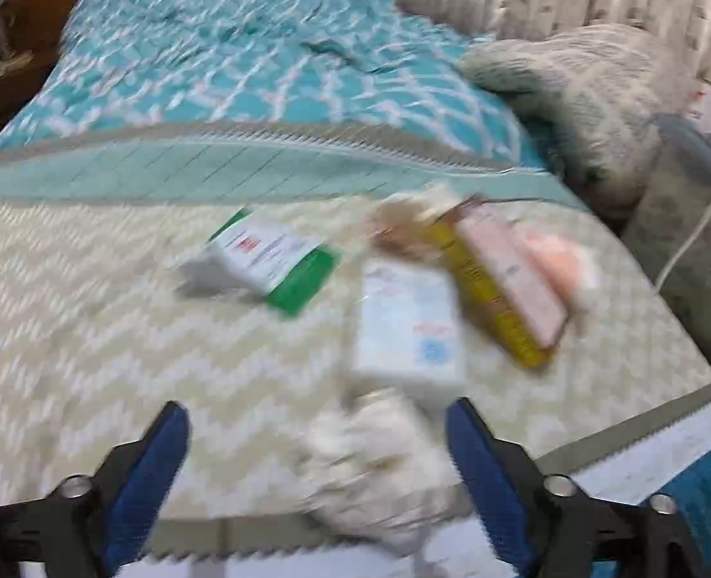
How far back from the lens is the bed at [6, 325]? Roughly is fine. 19 centimeters from the camera.
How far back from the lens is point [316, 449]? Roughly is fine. 16 centimeters from the camera.
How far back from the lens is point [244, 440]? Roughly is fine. 19 centimeters from the camera.
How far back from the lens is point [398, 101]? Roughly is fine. 60 centimeters from the camera.
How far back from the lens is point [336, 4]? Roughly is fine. 139 centimeters from the camera.
